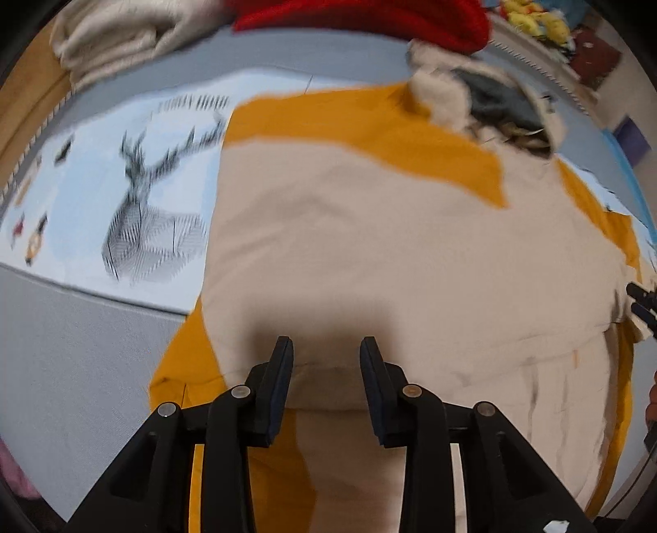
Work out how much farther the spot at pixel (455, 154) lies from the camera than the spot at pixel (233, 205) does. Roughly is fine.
1 inch.

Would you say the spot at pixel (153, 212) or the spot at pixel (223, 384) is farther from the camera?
The spot at pixel (153, 212).

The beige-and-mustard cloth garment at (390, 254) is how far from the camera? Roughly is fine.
7 inches.

